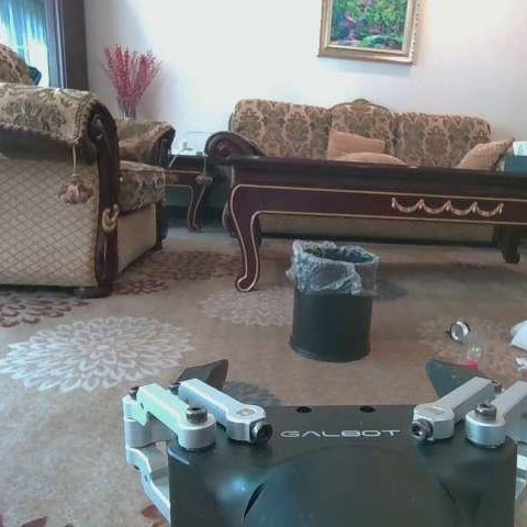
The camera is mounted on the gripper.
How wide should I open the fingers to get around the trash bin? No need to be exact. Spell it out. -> Twenty centimetres
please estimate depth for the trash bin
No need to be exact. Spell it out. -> One hundred eight centimetres
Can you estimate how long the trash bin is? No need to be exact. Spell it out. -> Thirty-three centimetres
